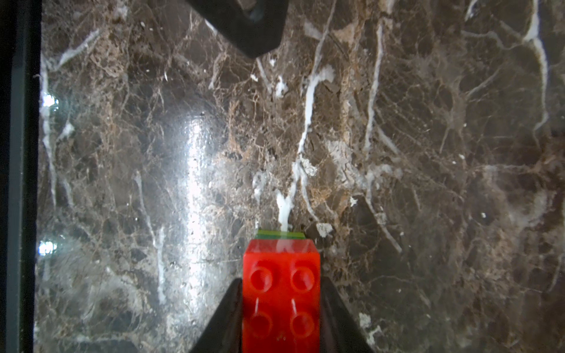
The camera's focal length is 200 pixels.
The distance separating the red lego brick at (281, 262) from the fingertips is 2.3 cm.
